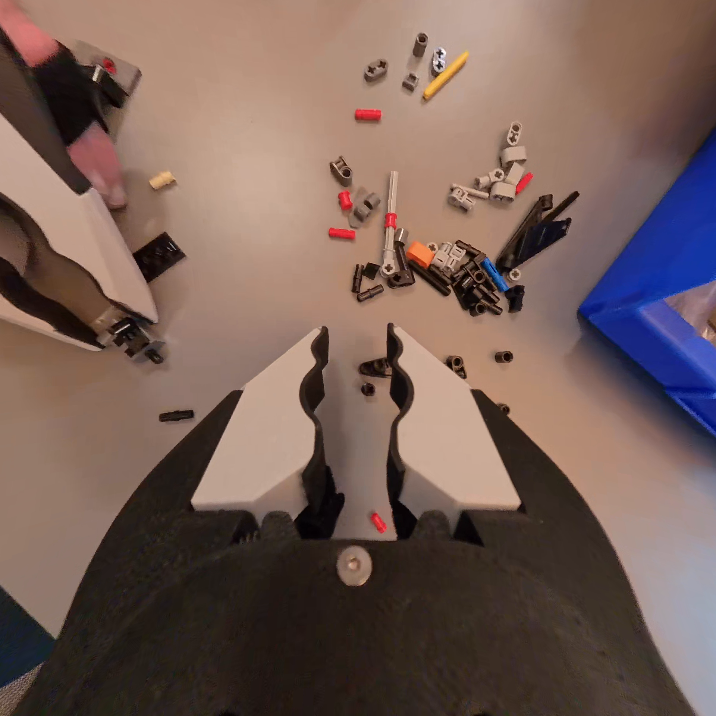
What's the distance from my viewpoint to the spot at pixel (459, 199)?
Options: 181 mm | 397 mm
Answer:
181 mm
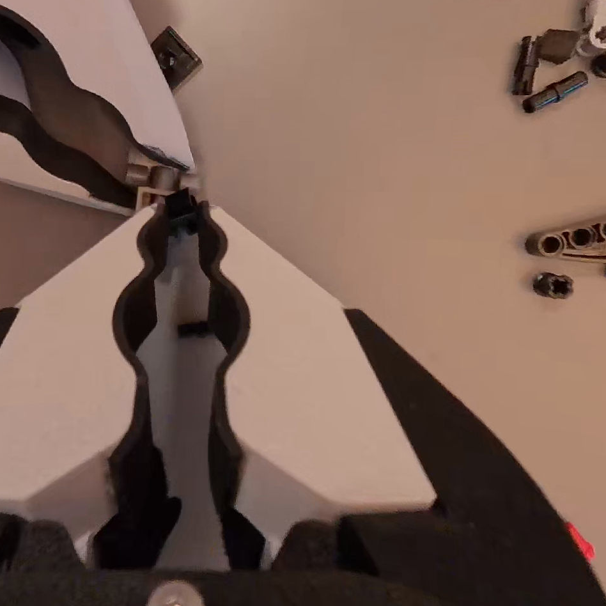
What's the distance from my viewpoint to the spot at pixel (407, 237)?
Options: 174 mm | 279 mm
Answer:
174 mm
